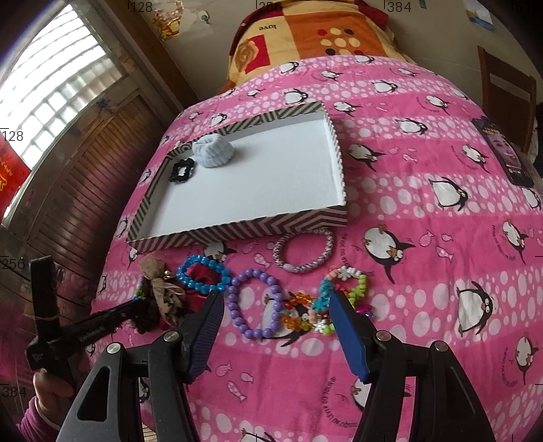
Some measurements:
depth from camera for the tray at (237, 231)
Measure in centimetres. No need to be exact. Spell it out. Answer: twenty-two centimetres
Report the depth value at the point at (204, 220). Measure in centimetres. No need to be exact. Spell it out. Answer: twenty-eight centimetres
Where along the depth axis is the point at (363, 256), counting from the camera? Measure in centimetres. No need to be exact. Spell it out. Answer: nineteen centimetres
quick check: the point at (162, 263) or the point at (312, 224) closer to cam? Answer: the point at (312, 224)
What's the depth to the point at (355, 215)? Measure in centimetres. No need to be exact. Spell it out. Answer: twenty-one centimetres
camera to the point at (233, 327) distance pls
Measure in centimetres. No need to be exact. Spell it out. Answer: twenty centimetres
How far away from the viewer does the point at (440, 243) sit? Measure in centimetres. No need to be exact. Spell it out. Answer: sixteen centimetres
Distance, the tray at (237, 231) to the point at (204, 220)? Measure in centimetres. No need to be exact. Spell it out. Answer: nine centimetres
